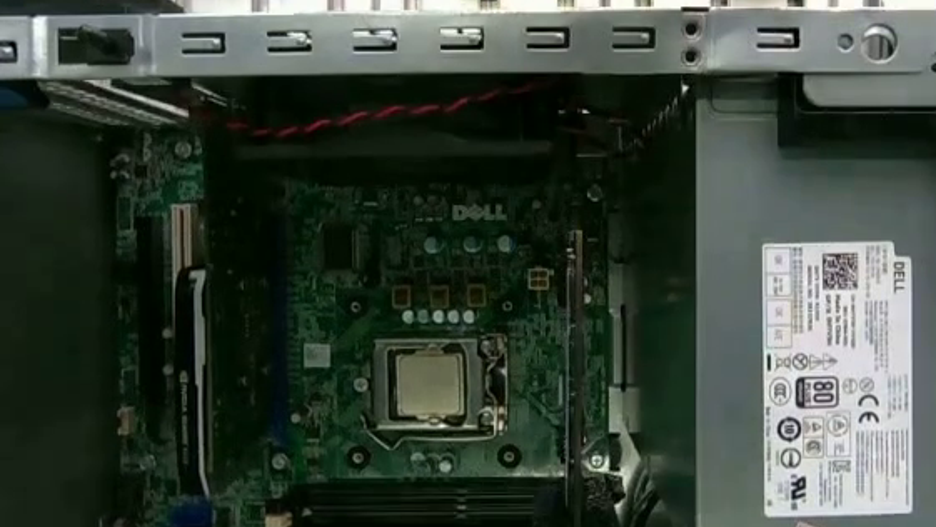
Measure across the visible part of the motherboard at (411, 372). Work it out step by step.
True span ≈ 24.4 cm
Endpoints: (120, 374), (609, 372)
Span in pixels = √((609 − 120)² + (374 − 372)²) = 489 px
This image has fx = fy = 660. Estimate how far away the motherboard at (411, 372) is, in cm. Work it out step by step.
Distance = focal length × true span / span in pixels = 660 × 24.4 / 489 = 32.9 cm
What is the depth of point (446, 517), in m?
0.326
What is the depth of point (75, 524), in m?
0.300
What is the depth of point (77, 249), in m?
0.308
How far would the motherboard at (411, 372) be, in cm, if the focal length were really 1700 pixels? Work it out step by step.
Distance = focal length × true span / span in pixels = 1700 × 24.4 / 489 = 84.8 cm
